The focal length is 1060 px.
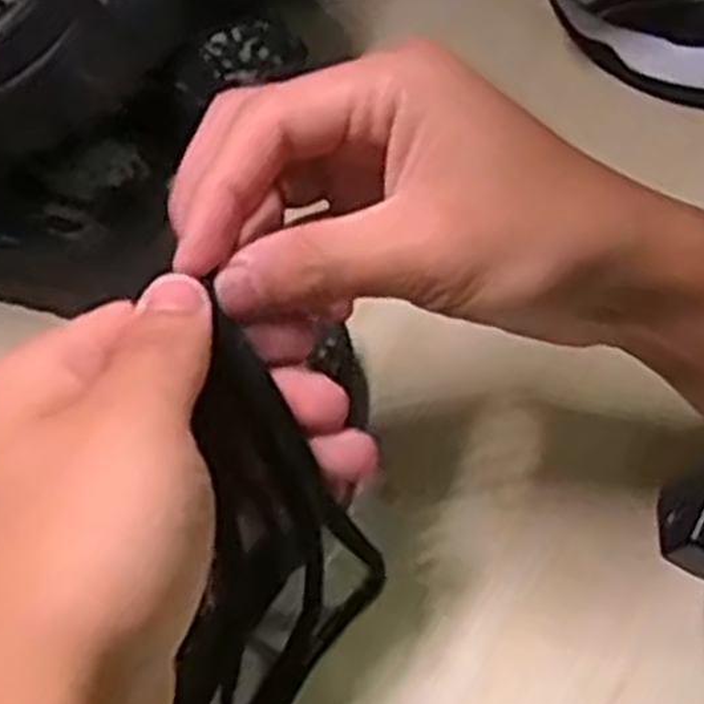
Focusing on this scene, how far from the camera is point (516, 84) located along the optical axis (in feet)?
1.948

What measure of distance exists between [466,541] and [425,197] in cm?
15.3

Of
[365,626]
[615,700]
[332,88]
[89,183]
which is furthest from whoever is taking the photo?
[89,183]

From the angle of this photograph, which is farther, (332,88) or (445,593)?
(445,593)

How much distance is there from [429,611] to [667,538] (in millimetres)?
103

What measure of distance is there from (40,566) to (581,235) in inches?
5.89

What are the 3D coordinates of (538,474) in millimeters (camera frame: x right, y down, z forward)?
(70, 46, 390)

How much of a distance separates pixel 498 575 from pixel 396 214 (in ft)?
0.498

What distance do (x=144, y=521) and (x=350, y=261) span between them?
92 mm

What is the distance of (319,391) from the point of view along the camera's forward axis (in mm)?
290

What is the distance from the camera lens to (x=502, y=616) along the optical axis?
13.93 inches

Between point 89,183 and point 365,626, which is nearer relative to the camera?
point 365,626

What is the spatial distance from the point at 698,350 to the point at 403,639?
0.144m

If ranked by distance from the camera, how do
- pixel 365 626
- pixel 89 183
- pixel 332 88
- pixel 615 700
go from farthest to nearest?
pixel 89 183
pixel 365 626
pixel 615 700
pixel 332 88

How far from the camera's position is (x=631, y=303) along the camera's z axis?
0.284 m

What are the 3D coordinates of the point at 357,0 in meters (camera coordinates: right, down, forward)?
(0.006, -0.205, 0.632)

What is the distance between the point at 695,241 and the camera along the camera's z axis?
28.0cm

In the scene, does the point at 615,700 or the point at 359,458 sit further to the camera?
the point at 615,700

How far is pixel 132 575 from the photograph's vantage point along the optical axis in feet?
0.665

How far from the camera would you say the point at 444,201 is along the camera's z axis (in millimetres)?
269

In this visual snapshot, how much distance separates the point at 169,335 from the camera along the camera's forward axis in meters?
0.249

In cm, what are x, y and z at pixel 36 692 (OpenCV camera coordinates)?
(-5.3, 5.9, 19.3)

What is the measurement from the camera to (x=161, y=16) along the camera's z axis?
0.472 metres
